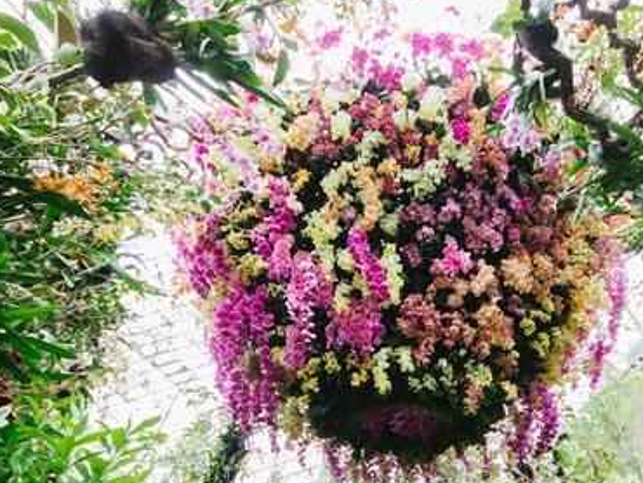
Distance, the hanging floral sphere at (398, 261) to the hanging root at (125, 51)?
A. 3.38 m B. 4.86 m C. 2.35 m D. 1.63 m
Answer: D
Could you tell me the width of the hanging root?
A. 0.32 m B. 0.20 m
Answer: A
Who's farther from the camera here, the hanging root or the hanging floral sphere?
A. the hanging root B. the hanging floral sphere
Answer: B
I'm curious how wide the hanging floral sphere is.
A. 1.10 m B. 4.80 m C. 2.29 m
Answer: C
